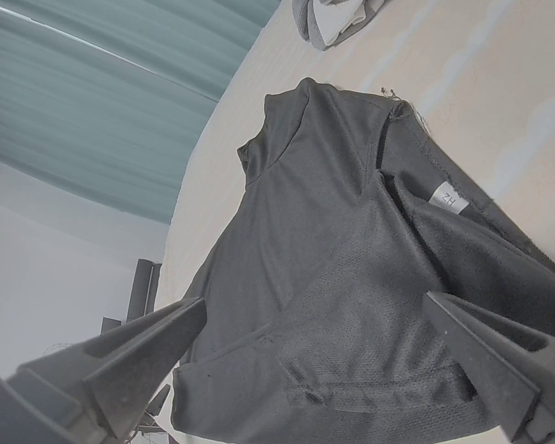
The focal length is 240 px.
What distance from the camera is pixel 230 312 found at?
1.032ft

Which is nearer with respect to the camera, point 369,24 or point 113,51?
point 369,24

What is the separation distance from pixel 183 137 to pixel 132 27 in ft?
2.875

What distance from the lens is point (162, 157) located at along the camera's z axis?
1902mm

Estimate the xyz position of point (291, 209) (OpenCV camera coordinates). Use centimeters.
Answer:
(1.4, -1.3, 25.0)

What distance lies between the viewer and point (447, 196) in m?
0.111

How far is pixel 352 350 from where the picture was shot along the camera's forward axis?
137mm

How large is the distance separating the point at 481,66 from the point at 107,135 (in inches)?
88.83

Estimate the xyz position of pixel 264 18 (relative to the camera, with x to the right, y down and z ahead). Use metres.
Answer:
(-0.110, -1.182, 1.100)

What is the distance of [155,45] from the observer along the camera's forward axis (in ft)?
3.836

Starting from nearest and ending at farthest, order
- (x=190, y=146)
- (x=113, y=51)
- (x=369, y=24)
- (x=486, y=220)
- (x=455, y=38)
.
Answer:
(x=486, y=220) → (x=455, y=38) → (x=369, y=24) → (x=113, y=51) → (x=190, y=146)

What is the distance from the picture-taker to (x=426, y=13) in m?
0.138

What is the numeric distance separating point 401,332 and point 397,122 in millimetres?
140

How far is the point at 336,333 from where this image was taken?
5.98 inches

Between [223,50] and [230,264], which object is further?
[223,50]

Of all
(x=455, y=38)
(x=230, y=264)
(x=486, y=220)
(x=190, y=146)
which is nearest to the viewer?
(x=486, y=220)

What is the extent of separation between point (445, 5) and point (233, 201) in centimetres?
42.0

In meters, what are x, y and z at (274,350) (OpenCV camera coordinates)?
(-0.004, 0.114, 0.204)

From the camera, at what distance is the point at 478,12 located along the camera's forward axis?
94 millimetres

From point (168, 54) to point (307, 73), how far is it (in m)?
1.435

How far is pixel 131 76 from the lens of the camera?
1.309 meters

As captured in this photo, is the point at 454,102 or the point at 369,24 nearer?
the point at 454,102

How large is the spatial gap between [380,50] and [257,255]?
0.265 metres
